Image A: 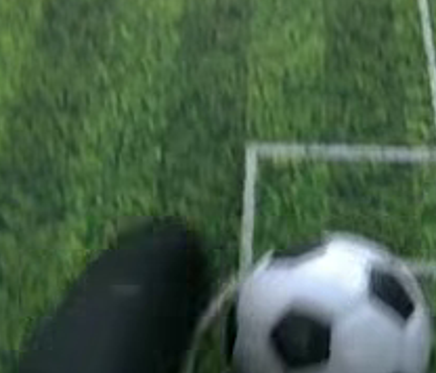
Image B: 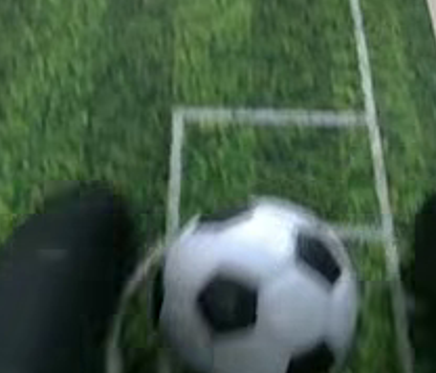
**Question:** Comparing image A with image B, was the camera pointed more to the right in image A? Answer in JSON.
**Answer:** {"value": "no"}

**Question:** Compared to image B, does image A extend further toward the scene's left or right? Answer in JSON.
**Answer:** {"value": "left"}

